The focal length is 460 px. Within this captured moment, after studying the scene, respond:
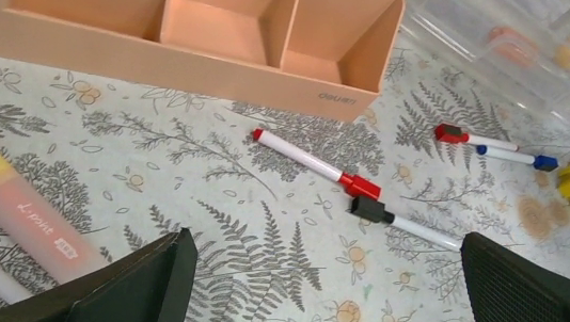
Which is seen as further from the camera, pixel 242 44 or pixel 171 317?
pixel 242 44

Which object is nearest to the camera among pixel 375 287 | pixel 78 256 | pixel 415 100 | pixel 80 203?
pixel 78 256

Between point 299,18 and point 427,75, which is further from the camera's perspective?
point 427,75

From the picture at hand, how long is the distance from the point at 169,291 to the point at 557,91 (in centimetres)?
41.9

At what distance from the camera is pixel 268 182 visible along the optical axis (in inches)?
12.86

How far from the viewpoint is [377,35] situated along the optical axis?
36.4cm

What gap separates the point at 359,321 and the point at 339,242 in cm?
5.6

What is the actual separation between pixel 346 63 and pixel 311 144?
0.09 meters

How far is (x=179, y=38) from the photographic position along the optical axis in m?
0.33

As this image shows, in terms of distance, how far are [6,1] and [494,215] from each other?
1.278 ft

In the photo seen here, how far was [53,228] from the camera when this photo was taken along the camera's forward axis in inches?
9.69

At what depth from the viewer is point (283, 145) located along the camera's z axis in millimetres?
335

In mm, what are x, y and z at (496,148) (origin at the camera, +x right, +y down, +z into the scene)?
(210, -12, 435)

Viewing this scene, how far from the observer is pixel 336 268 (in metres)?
0.32

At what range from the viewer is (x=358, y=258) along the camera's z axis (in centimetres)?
32.5

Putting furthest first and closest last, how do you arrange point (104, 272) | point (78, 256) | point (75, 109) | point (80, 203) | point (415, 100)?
point (415, 100) > point (75, 109) > point (80, 203) > point (78, 256) > point (104, 272)

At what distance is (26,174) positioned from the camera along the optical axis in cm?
26.9

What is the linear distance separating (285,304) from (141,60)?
0.591 feet

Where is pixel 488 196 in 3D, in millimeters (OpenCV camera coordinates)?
(190, 33, 409)

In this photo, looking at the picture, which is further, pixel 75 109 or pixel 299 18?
pixel 299 18

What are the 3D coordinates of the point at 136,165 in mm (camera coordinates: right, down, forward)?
(-91, 3, 296)

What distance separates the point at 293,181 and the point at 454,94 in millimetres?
226

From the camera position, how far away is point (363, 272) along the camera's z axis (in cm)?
32.1
